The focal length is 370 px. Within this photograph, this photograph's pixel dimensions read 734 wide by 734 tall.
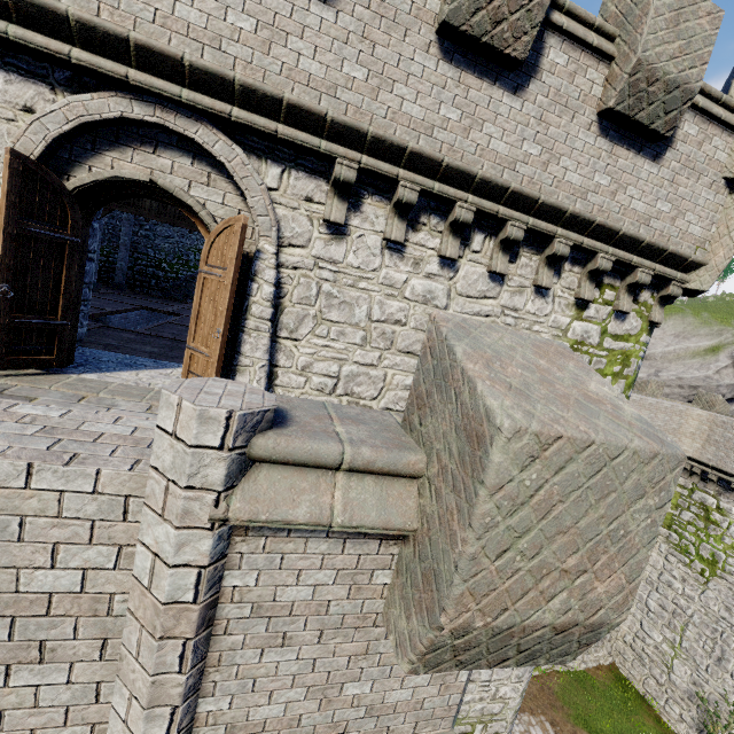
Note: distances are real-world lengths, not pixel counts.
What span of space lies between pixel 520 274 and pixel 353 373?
11.7 ft

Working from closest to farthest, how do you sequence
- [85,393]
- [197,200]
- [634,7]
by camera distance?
[85,393] → [197,200] → [634,7]

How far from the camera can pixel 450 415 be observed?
91.7 inches

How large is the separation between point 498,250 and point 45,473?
656 cm

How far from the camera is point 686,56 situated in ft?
18.6

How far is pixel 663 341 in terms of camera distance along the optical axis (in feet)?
171

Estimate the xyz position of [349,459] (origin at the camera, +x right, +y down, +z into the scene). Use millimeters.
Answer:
(-113, 588, 2336)

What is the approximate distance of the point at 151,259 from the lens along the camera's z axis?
20828mm

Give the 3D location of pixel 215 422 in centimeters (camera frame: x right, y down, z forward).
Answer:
(-83, 30, 200)

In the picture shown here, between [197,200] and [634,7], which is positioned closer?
[197,200]

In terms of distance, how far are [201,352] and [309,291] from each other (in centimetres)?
186

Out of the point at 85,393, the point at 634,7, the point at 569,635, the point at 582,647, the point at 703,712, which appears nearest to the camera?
the point at 569,635

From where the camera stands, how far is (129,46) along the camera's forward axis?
439 cm

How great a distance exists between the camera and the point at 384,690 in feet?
9.49

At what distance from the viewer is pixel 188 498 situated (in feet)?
6.70

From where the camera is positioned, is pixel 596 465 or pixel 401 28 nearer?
pixel 596 465

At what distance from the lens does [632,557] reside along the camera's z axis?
2273 mm

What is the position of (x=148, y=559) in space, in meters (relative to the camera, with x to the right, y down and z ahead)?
(-1.30, 1.14, 2.18)

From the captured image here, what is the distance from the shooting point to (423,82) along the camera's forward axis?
5289mm

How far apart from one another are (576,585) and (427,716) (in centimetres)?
201

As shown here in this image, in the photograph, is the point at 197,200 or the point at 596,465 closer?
the point at 596,465

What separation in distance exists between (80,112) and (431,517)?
6.15 meters

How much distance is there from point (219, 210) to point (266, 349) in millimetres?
2130
